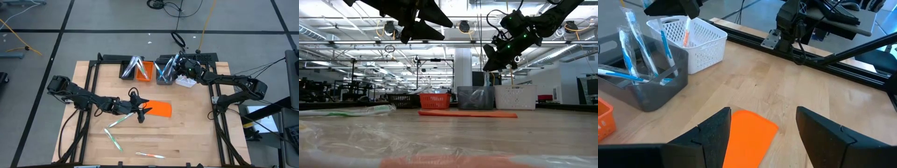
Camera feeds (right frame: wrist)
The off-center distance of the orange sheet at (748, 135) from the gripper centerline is 11 mm to the left.
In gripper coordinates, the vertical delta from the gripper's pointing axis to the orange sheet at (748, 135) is 137 mm down.
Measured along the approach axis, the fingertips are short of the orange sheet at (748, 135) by 147 mm.
